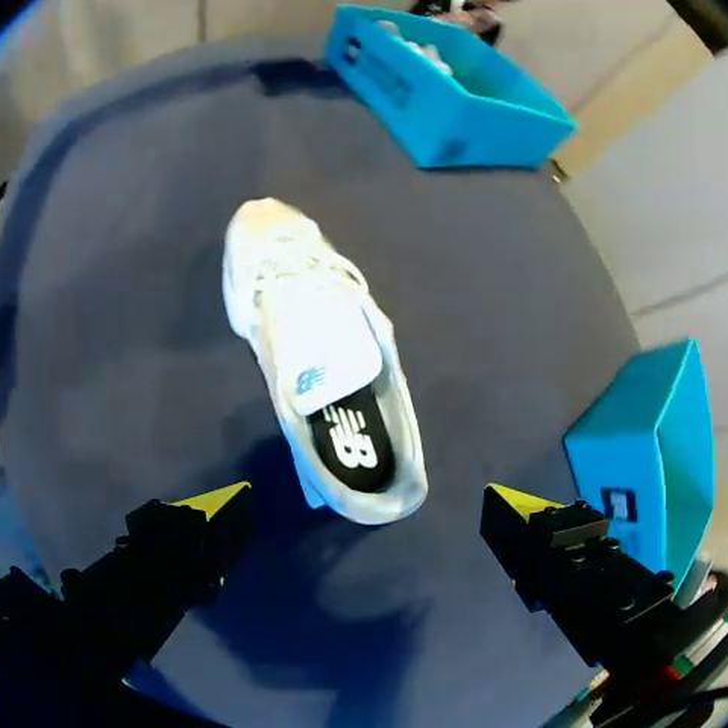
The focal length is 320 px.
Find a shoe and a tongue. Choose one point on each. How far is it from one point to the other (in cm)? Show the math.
Shoe: pixel (299, 304), depth ≈ 19.3 cm
Tongue: pixel (326, 352), depth ≈ 18.6 cm
Gap in the image plane ≈ 3.6 cm
Depth gap = 19.3 − 18.6 = 0.7 cm
Straight-line distance = √(gap in the image plane² + depth gap²) = √(3.6² + 0.7²) = 3.7 cm
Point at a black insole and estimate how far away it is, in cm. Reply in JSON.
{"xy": [351, 436], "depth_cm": 24.6}
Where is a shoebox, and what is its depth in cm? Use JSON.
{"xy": [486, 114], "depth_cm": 28.2}
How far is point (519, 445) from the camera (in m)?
0.34
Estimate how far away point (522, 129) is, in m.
0.33
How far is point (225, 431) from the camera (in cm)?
25.5
